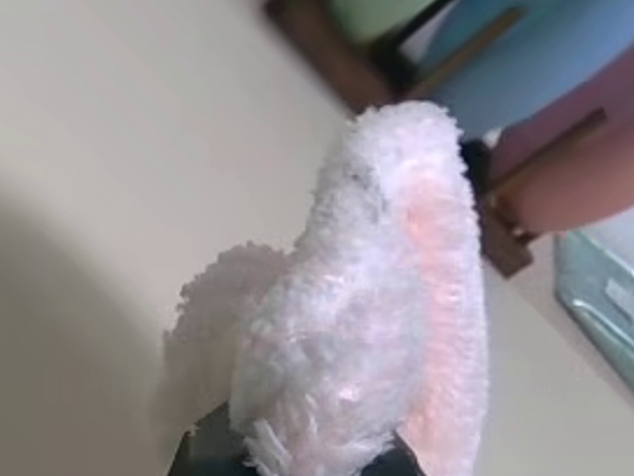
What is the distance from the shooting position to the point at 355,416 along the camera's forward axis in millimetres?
71

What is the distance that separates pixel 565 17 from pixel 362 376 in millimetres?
415

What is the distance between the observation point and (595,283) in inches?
26.65

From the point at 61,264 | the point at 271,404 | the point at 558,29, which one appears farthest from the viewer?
the point at 558,29

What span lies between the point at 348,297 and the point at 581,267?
24.96 inches

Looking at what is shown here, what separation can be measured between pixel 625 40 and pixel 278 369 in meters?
0.411

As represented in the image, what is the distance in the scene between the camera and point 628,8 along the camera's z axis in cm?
44.5

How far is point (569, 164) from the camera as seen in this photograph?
1.683 ft

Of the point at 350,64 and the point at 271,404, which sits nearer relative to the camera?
the point at 271,404

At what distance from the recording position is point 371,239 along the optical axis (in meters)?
0.084

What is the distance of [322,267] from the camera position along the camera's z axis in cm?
7.9

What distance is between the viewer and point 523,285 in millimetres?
577

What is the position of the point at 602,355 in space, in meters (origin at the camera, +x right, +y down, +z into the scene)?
(0.188, 0.080, 0.635)

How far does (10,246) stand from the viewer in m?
0.206

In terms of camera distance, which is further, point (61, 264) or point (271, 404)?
point (61, 264)

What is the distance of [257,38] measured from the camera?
43.6cm

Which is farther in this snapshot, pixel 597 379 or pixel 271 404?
pixel 597 379

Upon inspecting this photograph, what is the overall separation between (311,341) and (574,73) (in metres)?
0.413

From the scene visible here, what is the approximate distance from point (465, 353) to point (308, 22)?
388 mm

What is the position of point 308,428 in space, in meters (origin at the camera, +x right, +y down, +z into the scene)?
(-0.001, 0.015, 0.070)

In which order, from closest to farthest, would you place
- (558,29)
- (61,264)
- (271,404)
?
(271,404) < (61,264) < (558,29)

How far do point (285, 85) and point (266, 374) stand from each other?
370 millimetres

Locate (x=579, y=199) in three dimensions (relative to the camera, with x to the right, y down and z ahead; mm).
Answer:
(137, -19, 514)
